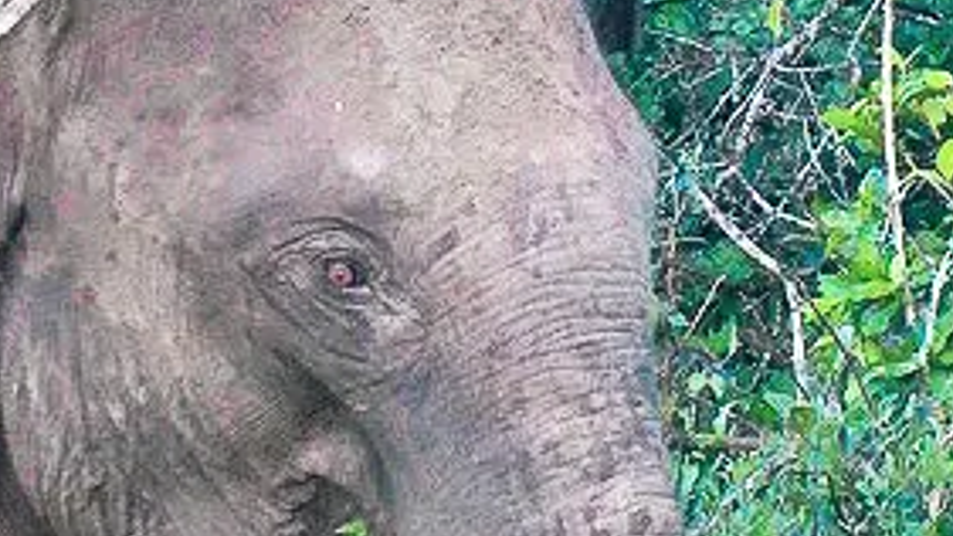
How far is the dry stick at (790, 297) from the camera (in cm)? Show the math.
Edge pixels: (692, 177), (811, 397)
True size ≈ 39.8 cm
Size in the image = √((811 − 692)² + (397 − 177)²) = 250 px
Focal length ≈ 7890 px
Distance = focal length × true size / size in the image = 7890 × 39.8 / 250 = 1256.1 cm
